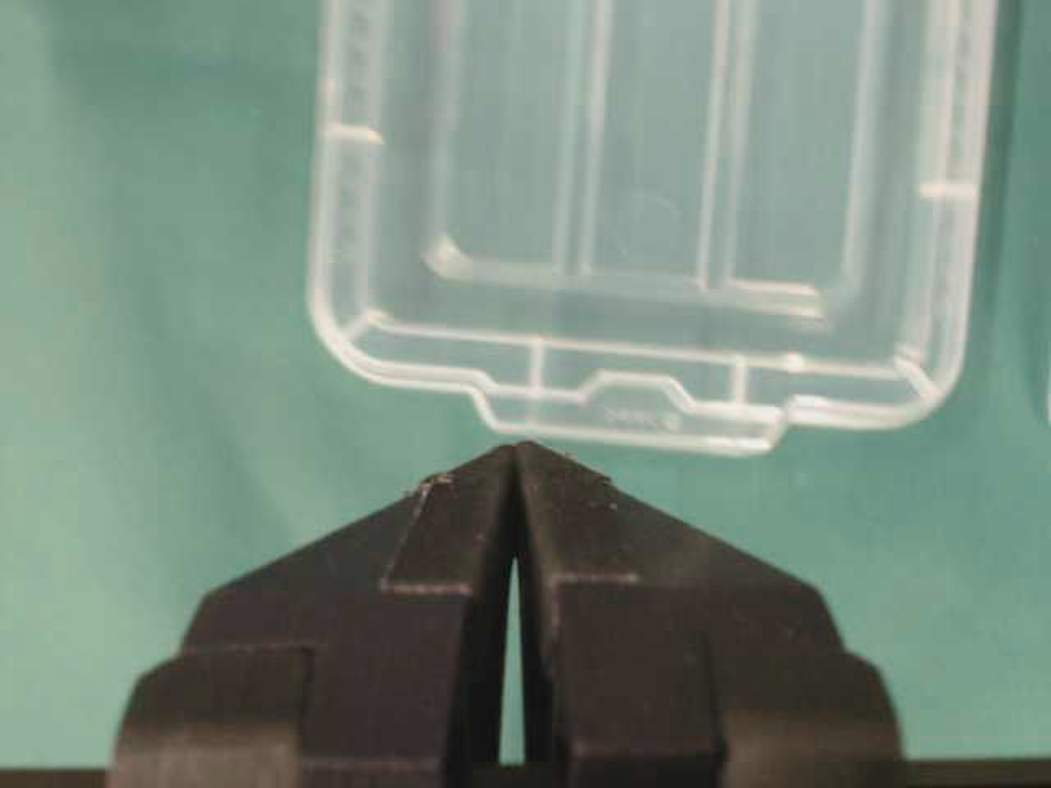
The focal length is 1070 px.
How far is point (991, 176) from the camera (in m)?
0.33
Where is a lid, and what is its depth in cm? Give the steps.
Location: (674, 222)
Edge pixels: (314, 226), (974, 226)
Apparent size = 974 - 314 = 660 px
Real size ≈ 20.3 cm
Distance from the camera = focal length × real size / apparent size = 1070 × 20.3 / 660 = 32.9 cm
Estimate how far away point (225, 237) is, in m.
0.33
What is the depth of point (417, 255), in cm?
33.1
